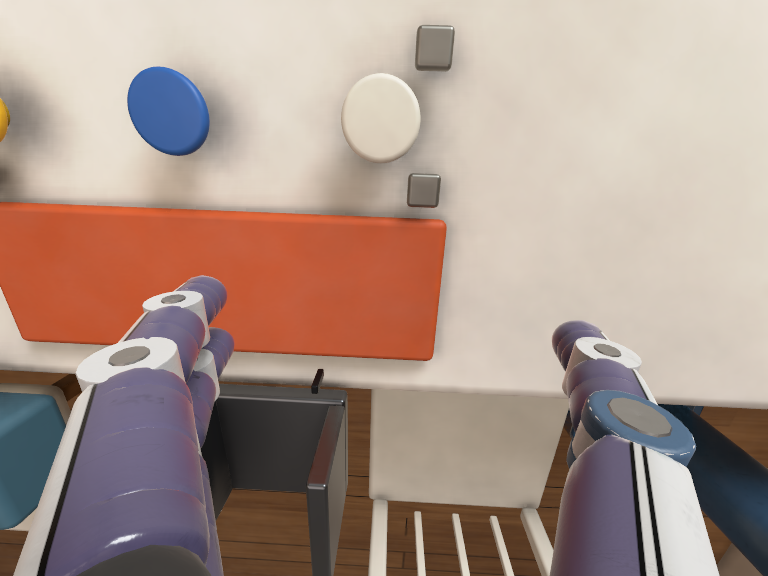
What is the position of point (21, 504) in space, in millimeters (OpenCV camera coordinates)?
(-324, 193, 274)

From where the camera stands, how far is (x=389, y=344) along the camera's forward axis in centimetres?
25.5

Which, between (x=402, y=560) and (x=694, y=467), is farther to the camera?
(x=402, y=560)

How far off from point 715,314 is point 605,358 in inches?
9.97

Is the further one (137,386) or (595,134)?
(595,134)

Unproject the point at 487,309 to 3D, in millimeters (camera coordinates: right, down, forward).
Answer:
(86, 18, 255)

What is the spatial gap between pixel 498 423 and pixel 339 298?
578 mm

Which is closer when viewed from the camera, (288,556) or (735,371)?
(735,371)

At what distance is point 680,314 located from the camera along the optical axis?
0.824 ft

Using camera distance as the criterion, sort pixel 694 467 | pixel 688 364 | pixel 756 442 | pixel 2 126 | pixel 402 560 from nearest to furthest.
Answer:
pixel 2 126 → pixel 688 364 → pixel 694 467 → pixel 756 442 → pixel 402 560

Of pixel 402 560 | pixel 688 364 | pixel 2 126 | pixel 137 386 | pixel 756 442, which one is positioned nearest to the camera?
pixel 137 386

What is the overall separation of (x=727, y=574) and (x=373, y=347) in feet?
8.028

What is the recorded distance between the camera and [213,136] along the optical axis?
0.217m

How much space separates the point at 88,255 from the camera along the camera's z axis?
23.7 centimetres

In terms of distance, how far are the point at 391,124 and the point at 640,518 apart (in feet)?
0.633

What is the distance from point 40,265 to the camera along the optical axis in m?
0.241

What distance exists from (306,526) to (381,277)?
1.800 metres

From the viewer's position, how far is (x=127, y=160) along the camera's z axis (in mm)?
224

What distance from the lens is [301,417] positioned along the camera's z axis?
0.279 metres

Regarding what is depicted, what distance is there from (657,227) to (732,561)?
2325mm

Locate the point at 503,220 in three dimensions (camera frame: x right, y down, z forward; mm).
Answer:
(90, -51, 230)

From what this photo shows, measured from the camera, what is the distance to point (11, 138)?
22.2 centimetres

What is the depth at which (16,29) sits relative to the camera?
199mm
